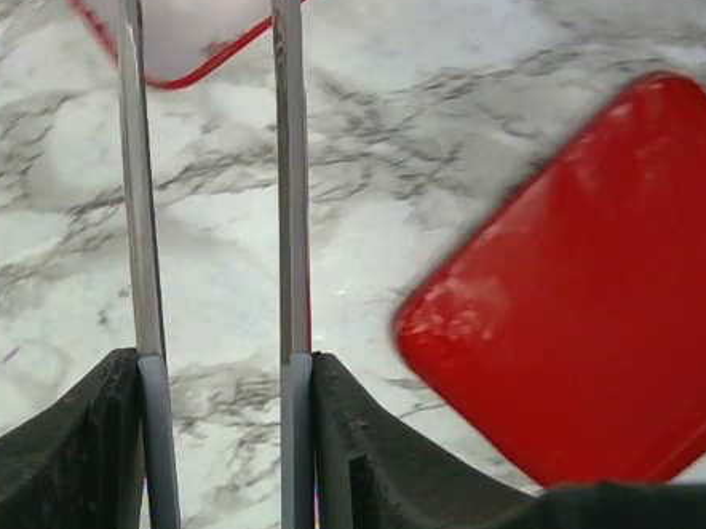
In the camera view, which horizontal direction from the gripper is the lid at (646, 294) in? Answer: right
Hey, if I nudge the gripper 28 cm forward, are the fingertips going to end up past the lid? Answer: Yes
